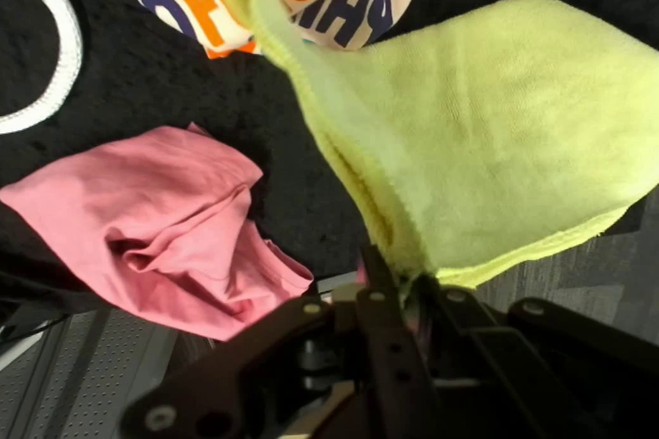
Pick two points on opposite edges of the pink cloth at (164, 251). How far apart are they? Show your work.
Real size ≈ 17.2 cm
Edge pixels: (109, 143), (208, 337)
Size in the image = √((208 - 109)² + (337 - 143)²) = 218 px
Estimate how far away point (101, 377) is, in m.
1.181
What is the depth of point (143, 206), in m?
0.319
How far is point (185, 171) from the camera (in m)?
0.339
